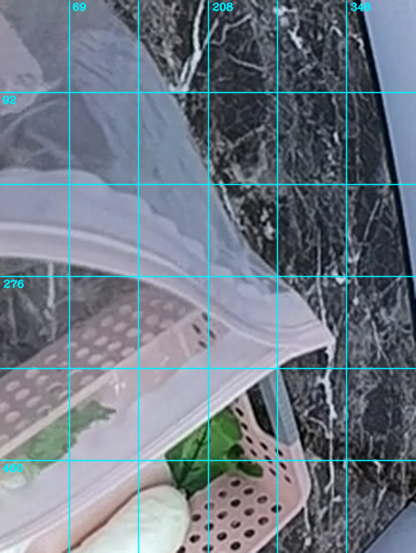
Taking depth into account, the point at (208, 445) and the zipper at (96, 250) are 0.424 meters apart.
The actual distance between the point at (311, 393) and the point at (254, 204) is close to 0.199 meters.
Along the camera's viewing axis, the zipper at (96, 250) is 0.098 meters out.
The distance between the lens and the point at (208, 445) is 0.499 meters.
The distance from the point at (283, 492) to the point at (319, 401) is 0.139 meters.
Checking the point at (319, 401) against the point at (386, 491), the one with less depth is the point at (319, 401).
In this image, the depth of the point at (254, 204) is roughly 0.510 meters.
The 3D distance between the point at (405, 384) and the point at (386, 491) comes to 0.139 meters.
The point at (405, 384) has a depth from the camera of 0.715 meters.
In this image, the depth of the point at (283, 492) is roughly 0.491 meters.
